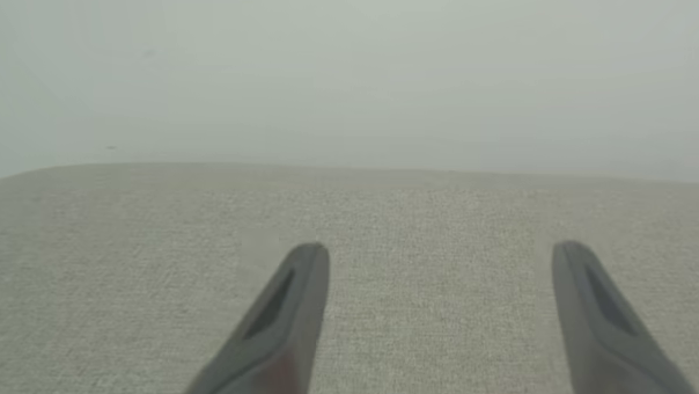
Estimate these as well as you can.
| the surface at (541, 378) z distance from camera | 25.7 cm. |
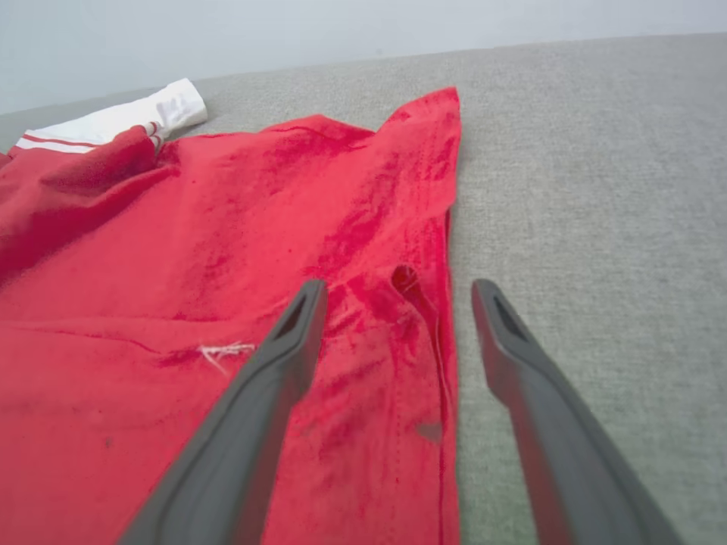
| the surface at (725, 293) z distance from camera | 12.0 cm. |
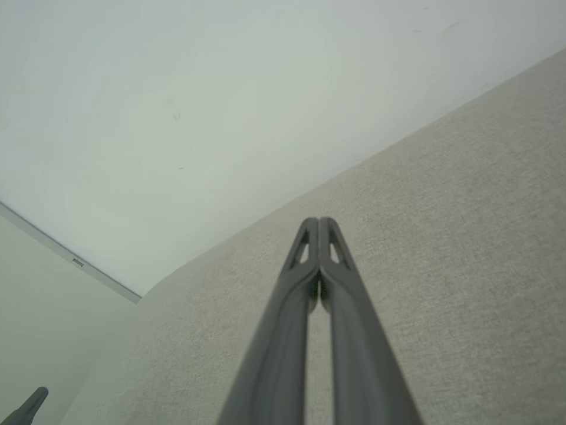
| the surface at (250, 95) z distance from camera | 62.2 cm. |
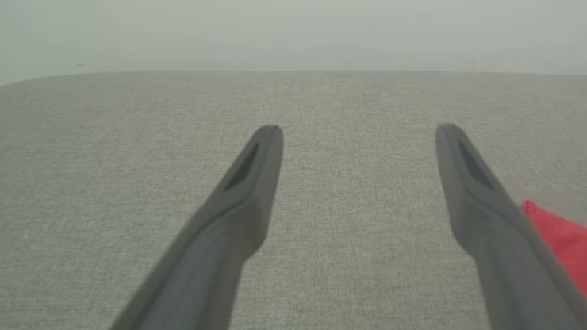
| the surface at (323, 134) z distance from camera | 34.6 cm. |
